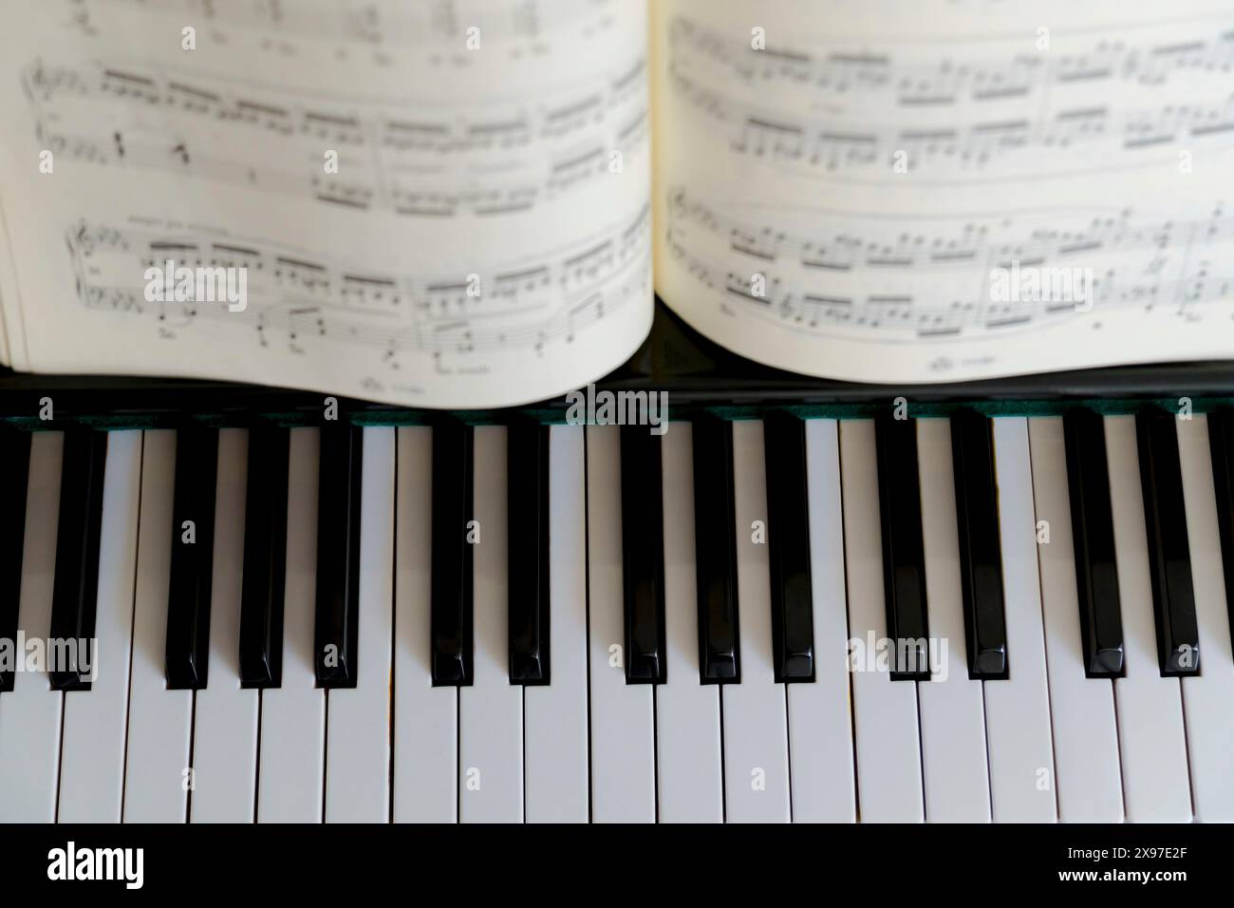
**Report the depth value at the black piano key at column 979, row 546. Reply in plain English.**
Seen from the camera, the black piano key at column 979, row 546 lies at a depth of 24.6 in.

**Ignore everything else; how wide is the black piano key at column 979, row 546? Reply in plain English.**
In reality, the black piano key at column 979, row 546 is 0.5 in wide.

**Pick the larger object: the black piano key at column 979, row 546 or the white piano key at column 1140, row 653. Reply in plain English.**
Between the black piano key at column 979, row 546 and the white piano key at column 1140, row 653, the one that would be longer end to end is the white piano key.

**Tell me how far into the scene the white piano key at column 1140, row 653 sits, measured from the camera. Reply in plain English.**
The distance from the camera to the white piano key at column 1140, row 653 comes out to 24.7 in.

